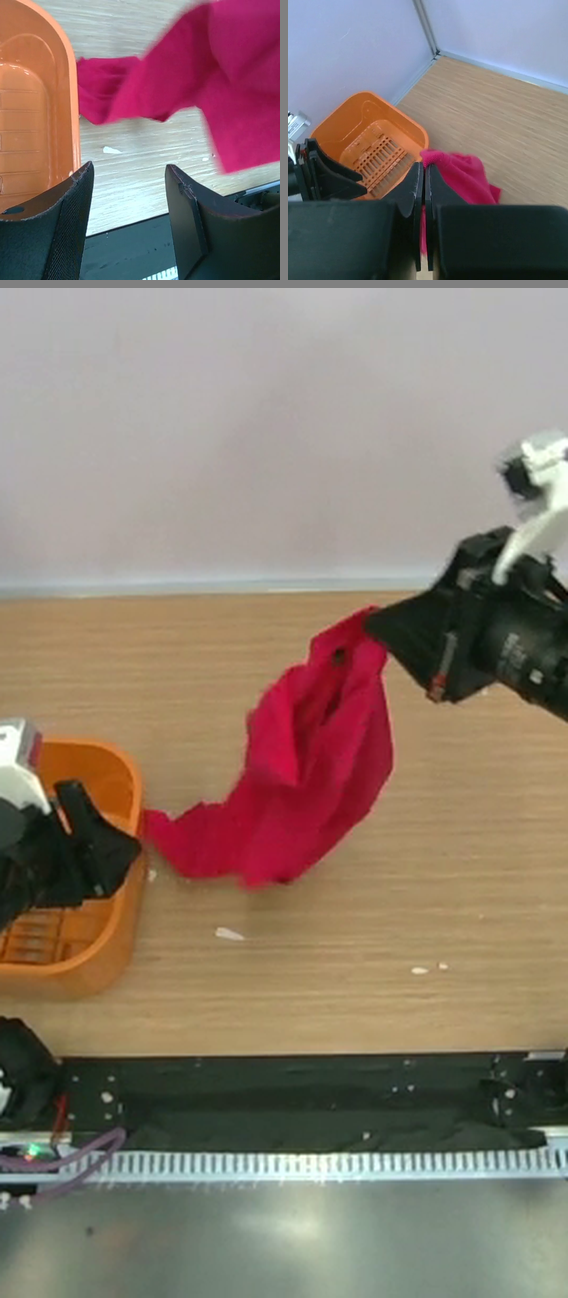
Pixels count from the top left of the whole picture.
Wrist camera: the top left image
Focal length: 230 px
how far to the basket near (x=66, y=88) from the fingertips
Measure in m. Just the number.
0.152

